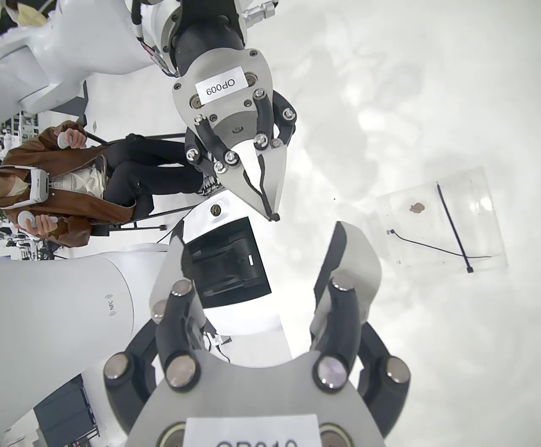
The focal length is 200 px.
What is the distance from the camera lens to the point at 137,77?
1.62m

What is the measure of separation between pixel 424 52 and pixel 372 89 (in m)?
0.06

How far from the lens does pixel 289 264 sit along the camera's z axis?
1.106 feet

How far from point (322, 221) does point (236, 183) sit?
189 mm

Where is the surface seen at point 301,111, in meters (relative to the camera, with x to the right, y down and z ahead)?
(0.053, -0.154, 0.300)

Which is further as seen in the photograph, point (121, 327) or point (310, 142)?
point (121, 327)

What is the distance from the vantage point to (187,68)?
149mm

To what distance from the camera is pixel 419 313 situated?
23.4 centimetres

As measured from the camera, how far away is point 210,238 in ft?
2.36

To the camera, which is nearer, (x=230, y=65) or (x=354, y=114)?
(x=230, y=65)

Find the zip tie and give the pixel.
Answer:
(274, 216)

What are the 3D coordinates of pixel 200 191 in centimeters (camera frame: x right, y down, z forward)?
(-35.5, -12.8, 110.4)

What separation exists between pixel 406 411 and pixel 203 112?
421 millimetres

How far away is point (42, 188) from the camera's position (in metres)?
0.81

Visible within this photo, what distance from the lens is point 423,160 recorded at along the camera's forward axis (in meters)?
0.22

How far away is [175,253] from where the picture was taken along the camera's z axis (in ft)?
0.33

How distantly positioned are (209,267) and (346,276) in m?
0.69

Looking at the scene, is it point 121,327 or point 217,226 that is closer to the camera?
point 121,327
